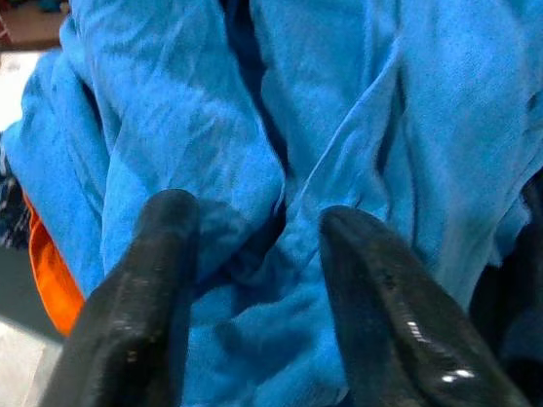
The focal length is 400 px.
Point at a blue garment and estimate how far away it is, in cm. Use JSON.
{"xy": [401, 112], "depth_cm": 11.5}
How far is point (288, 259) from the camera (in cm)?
11.5
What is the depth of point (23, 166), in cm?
18.3
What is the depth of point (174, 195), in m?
0.10
